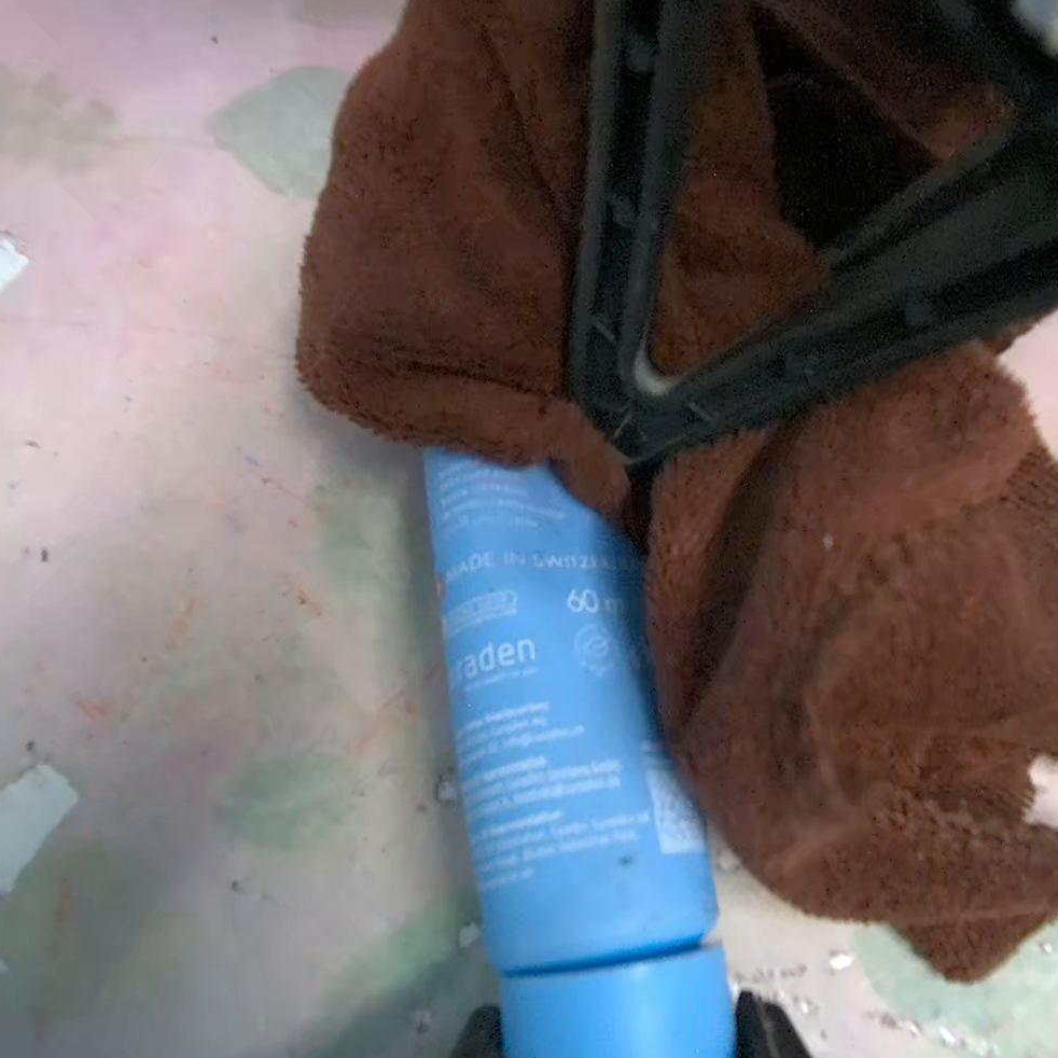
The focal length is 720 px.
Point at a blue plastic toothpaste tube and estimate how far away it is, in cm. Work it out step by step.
Location: (586, 833)
Edges: (468, 838), (694, 808)
Apparent span = √((694 − 468)² + (838 − 808)²) = 228 px
True span ≈ 2.7 cm
Distance = focal length × true span / apparent span = 720 × 2.7 / 228 = 8.5 cm
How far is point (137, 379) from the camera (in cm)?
12.4
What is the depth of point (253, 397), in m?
0.124
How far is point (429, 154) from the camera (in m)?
0.091
